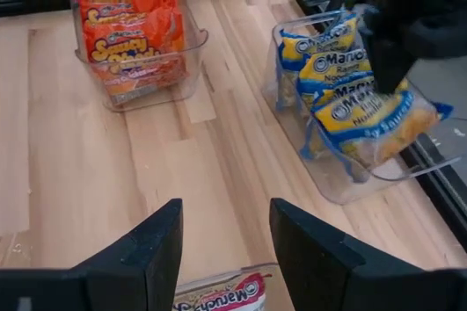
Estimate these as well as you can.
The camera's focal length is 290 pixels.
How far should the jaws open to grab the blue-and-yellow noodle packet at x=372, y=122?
about 8.3 centimeters

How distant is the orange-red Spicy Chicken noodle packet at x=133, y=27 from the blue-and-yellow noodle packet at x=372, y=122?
about 33.0 centimeters

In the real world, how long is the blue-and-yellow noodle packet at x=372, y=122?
about 12.8 centimeters

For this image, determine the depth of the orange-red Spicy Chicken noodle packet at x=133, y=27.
about 38.4 centimeters

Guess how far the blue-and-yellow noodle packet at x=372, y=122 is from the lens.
about 34.0 centimeters

